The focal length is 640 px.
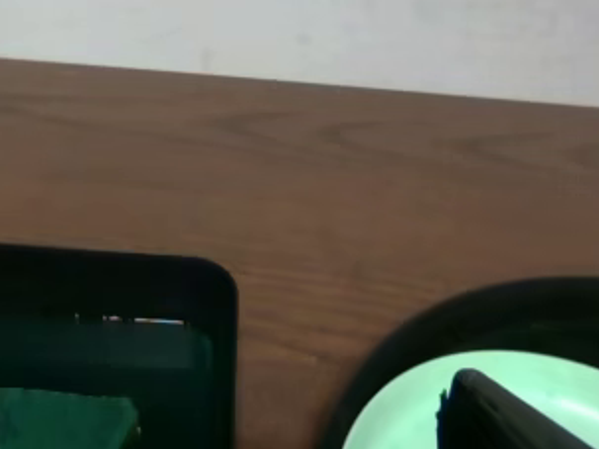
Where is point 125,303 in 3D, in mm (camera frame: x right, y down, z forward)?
(-89, 40, 323)

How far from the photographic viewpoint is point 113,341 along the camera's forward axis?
1.034 ft

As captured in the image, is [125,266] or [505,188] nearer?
[125,266]

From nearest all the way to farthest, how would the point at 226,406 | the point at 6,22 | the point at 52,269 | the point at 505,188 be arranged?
the point at 226,406
the point at 52,269
the point at 505,188
the point at 6,22

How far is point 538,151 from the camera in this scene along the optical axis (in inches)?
21.47

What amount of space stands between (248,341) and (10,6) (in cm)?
41.6

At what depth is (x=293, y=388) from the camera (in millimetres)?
315

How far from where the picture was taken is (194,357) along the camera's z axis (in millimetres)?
315

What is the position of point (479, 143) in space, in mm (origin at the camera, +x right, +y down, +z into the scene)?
(145, -67, 543)

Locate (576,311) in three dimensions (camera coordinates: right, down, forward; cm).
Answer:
(14.6, 4.5, 36.7)

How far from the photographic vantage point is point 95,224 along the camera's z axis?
39.5cm

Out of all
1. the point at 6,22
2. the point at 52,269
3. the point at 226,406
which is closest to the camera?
the point at 226,406

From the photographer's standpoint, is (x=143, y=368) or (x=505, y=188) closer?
(x=143, y=368)

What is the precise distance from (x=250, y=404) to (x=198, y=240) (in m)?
0.124

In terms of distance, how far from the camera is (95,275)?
31.2cm

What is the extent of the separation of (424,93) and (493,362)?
35.6cm

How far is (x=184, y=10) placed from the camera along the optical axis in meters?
0.563

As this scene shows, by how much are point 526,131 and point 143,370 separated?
0.409 meters

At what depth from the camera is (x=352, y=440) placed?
10.39 inches

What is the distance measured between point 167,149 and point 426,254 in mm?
204

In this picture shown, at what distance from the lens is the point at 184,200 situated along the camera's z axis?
0.427 m

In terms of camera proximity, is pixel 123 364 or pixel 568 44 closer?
pixel 123 364

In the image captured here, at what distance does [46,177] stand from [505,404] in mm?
404
